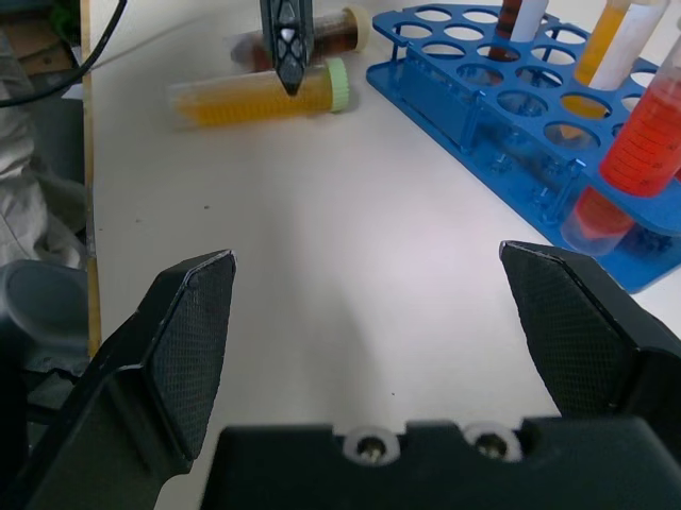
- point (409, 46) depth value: 26.9 centimeters.
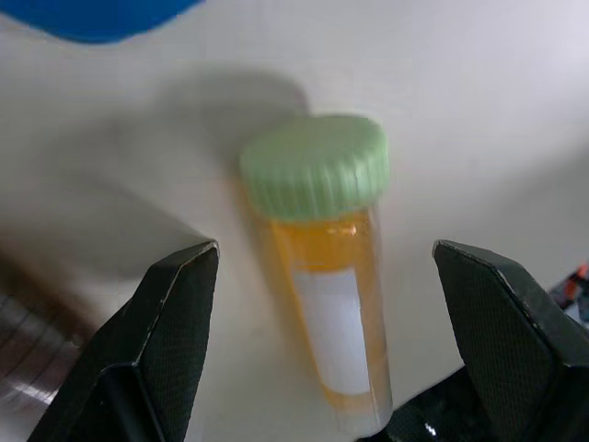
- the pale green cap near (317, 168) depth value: 7.3 centimeters.
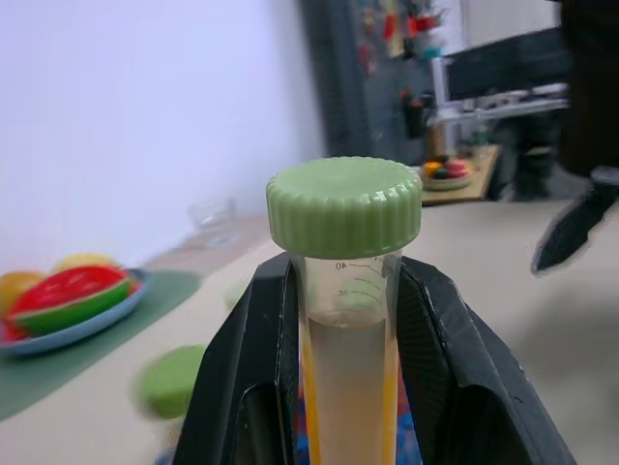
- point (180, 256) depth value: 70.4 centimeters.
